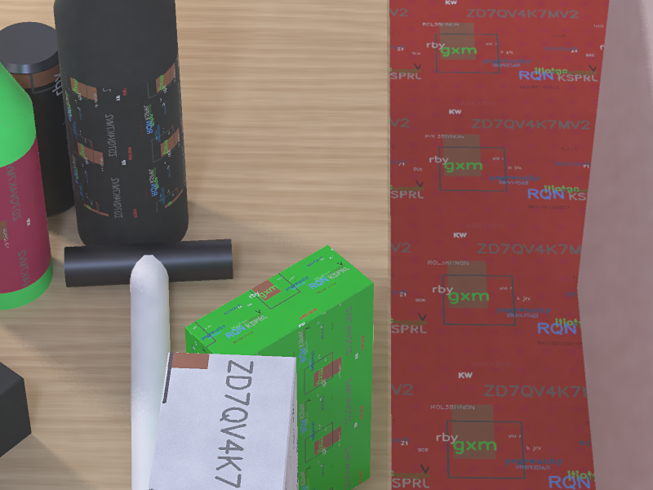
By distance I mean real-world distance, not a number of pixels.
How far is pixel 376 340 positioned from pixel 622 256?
627 millimetres

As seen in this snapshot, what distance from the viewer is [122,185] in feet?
4.57

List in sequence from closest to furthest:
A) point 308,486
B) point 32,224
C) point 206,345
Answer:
point 206,345 → point 308,486 → point 32,224

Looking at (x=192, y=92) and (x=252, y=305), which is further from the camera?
(x=192, y=92)

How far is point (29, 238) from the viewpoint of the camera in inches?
54.29

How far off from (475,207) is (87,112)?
3.769 ft

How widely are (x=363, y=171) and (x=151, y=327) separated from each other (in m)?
0.23

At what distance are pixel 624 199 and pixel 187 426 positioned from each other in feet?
3.22

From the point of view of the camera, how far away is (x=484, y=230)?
2.43 meters

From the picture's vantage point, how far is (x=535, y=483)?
216.4cm

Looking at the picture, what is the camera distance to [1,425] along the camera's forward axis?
1301 millimetres

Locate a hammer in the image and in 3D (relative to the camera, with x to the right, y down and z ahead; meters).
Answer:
(148,316), at (-0.114, 0.046, 1.369)

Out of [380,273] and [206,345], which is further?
[380,273]

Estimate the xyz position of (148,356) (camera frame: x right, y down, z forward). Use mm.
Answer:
(-111, 70, 1343)

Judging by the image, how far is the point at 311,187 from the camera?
58.86 inches

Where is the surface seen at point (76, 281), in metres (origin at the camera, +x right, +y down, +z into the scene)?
(-0.164, 0.024, 1.410)

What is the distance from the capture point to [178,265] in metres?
1.41

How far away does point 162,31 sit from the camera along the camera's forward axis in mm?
1326
